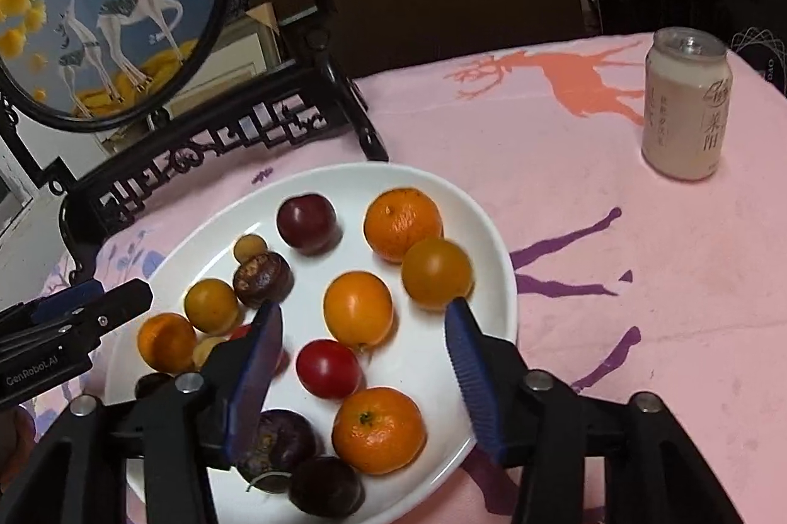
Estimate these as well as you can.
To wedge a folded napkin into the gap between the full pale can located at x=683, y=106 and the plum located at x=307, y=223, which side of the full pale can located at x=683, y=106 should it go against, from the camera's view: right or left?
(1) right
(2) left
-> 2
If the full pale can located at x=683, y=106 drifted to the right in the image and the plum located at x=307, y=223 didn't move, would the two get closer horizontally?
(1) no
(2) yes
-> 1
